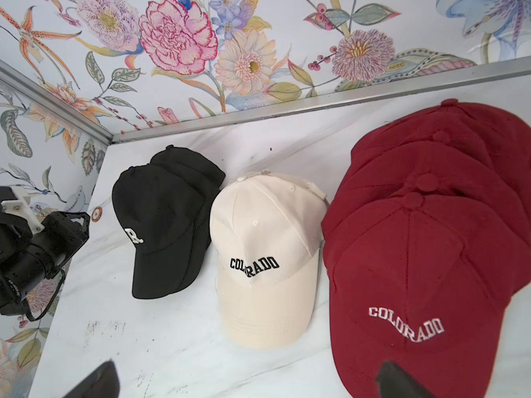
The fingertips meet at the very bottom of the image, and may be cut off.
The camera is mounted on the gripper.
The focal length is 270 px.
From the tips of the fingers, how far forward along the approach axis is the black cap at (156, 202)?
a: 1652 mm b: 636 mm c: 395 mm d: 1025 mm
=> c
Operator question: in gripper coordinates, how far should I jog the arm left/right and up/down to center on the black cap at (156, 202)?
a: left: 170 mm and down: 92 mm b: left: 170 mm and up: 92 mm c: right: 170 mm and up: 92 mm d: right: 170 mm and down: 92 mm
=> a
